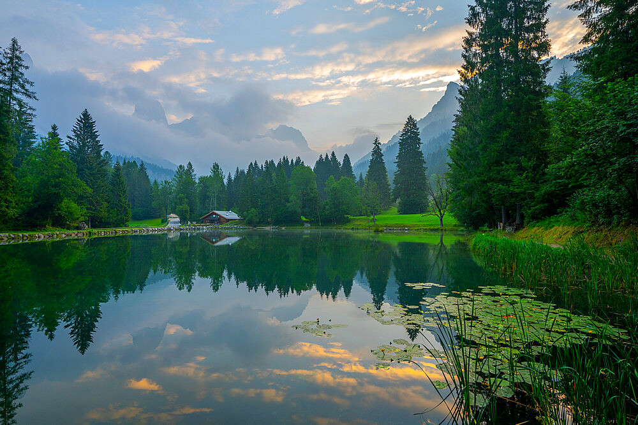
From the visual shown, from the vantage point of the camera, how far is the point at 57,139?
4431cm

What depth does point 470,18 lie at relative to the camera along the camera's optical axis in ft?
90.5

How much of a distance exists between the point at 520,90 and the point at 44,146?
56.5 metres

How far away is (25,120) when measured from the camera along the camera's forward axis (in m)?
52.9

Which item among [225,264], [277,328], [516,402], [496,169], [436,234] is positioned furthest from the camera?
[436,234]

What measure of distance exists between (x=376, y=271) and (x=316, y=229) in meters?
55.3

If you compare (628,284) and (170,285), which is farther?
(170,285)

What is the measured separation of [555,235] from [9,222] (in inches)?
2100

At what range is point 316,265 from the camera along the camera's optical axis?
64.5ft

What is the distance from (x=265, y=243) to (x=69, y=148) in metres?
59.2

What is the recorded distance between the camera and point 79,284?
13.4m

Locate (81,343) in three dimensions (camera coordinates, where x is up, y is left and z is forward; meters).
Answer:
(-3.10, 5.61, 7.33)

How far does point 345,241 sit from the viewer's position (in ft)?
123

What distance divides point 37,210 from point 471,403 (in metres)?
53.0

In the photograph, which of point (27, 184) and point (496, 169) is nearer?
point (496, 169)

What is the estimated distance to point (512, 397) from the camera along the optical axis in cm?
456

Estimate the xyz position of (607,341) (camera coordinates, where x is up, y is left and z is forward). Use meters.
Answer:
(-2.53, -5.68, 6.10)

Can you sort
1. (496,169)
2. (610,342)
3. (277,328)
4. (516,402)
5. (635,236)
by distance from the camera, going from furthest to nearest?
1. (496,169)
2. (635,236)
3. (277,328)
4. (610,342)
5. (516,402)

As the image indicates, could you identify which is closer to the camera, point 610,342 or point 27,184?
point 610,342

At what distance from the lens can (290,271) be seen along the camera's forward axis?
689 inches

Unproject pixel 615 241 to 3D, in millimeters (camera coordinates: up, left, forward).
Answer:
(-1191, -12029, 12594)

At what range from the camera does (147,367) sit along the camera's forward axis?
6195 millimetres

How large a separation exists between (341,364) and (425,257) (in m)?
17.4
